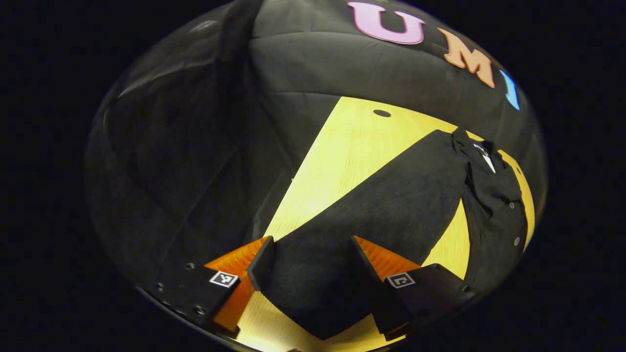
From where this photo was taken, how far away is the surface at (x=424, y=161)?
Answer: Around 21.9 cm.
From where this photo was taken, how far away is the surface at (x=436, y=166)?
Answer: Around 21.0 cm.
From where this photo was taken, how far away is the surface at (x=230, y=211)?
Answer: Around 54.3 cm.
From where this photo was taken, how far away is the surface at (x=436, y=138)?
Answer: Around 27.9 cm.
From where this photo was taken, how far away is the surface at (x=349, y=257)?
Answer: Around 12.3 cm.
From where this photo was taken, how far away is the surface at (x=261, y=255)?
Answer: Around 10.2 cm.
